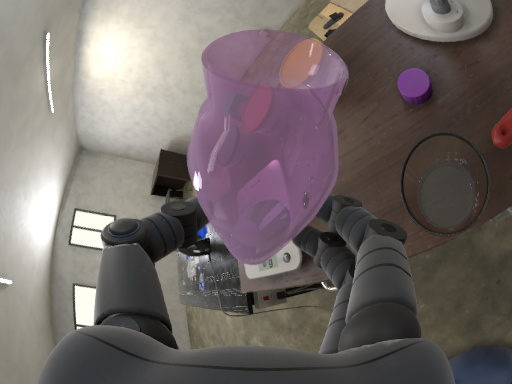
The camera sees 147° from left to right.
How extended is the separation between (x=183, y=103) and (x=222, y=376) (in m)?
3.546

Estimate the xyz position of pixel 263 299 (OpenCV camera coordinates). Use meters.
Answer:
(0.033, 0.468, 0.780)

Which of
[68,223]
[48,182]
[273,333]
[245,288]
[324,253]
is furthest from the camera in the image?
[68,223]

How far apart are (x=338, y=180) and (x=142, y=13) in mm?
2954

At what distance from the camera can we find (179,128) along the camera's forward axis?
3.470 m

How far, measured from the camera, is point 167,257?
355.4 centimetres

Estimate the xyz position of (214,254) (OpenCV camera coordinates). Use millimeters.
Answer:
(-226, 341, 1034)

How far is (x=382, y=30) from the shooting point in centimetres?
21.9

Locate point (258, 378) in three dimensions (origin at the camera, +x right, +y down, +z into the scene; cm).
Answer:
(0.0, 2.8, 2.0)

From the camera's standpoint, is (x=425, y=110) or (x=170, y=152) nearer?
(x=425, y=110)

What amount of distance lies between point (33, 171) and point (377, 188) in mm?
3323

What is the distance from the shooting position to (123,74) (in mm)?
2183

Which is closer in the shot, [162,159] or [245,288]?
[245,288]

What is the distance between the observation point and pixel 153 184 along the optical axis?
3.544 meters

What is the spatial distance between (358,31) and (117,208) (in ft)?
14.259

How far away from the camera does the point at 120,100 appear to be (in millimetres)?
2571

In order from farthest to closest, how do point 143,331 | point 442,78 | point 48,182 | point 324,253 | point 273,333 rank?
point 48,182 → point 273,333 → point 442,78 → point 324,253 → point 143,331

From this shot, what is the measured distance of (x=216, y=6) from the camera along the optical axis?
1.661 meters

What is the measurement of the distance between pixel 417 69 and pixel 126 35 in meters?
3.124

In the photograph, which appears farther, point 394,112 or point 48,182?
point 48,182

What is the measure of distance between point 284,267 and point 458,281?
0.877 meters

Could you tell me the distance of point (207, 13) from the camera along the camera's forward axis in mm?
1728

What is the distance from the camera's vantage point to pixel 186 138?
12.287ft
